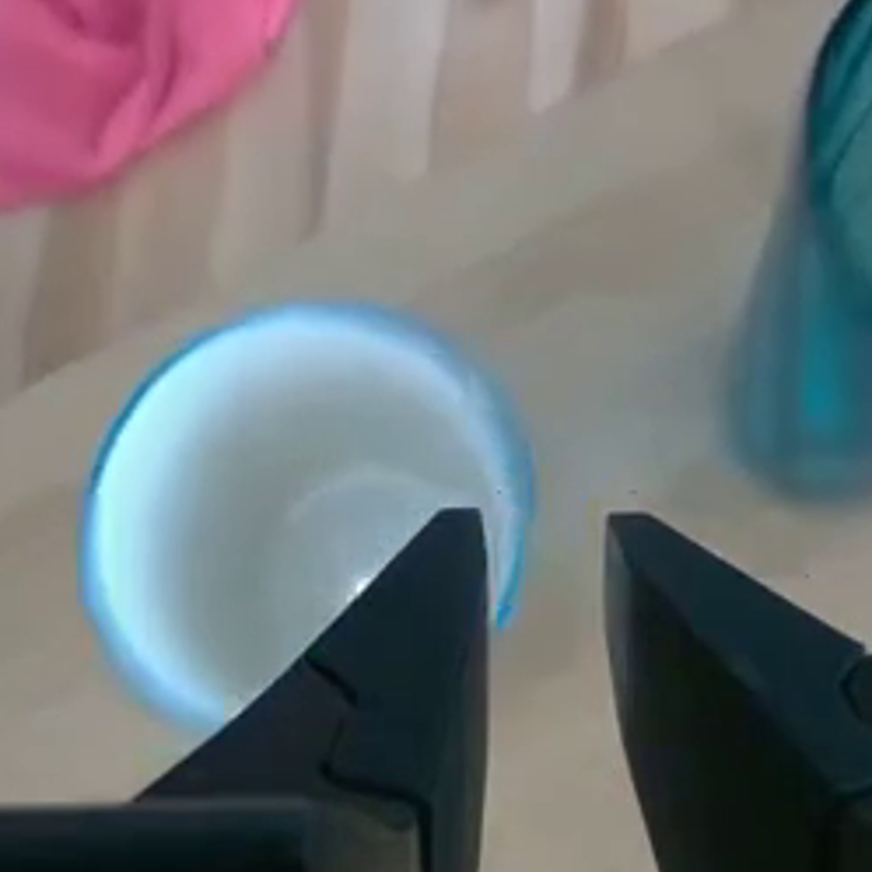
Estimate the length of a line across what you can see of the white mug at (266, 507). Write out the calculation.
True span ≈ 8.7 cm
Opposite edges: (82, 575), (510, 419)
Span in the image = √((510 − 82)² + (575 − 419)²) = 456 px
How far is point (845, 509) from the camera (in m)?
0.32
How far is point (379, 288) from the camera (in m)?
0.34
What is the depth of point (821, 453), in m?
0.28
